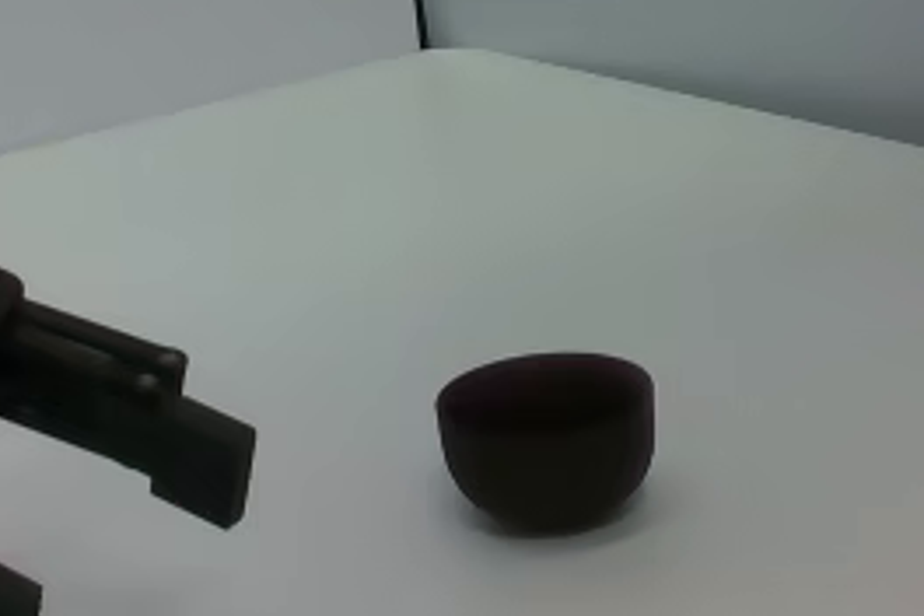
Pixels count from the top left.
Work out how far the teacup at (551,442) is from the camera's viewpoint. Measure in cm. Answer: roughly 46.9 centimetres
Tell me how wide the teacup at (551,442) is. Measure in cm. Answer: roughly 4.8 centimetres
